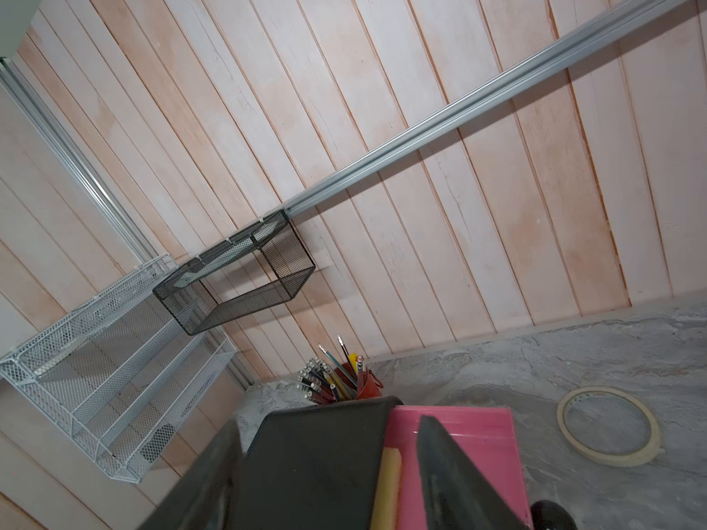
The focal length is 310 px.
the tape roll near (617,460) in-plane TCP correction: right by 0.311 meters / down by 0.244 meters
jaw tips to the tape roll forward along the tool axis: 0.150 meters
